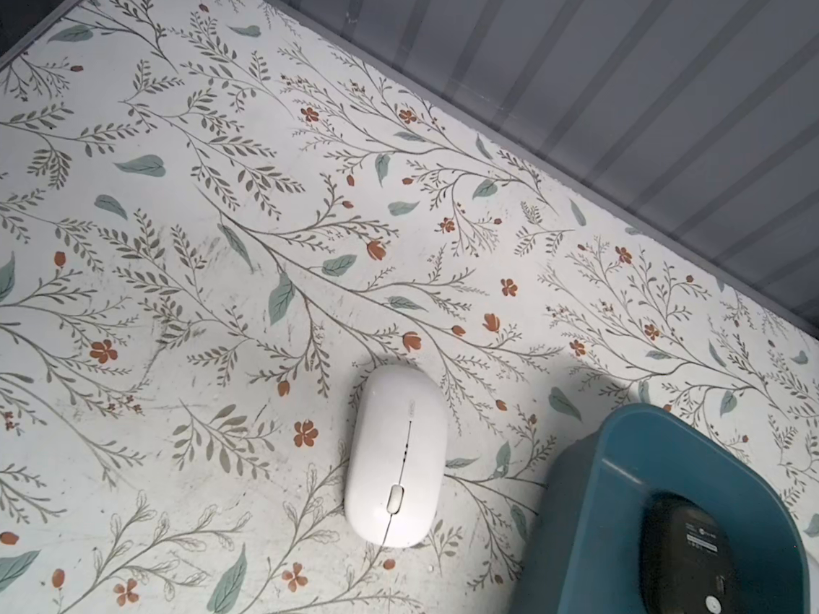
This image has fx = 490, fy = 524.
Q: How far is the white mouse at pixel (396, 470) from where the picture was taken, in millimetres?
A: About 288 mm from the camera.
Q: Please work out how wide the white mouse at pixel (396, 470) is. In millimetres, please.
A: It measures about 58 mm.
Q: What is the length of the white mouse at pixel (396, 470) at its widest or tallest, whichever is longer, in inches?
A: 4.1 in, roughly.
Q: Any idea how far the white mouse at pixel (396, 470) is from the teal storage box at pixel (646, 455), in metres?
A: Somewhere around 0.196 m.
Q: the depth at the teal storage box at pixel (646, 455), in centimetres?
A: I'd say 35.1 cm.
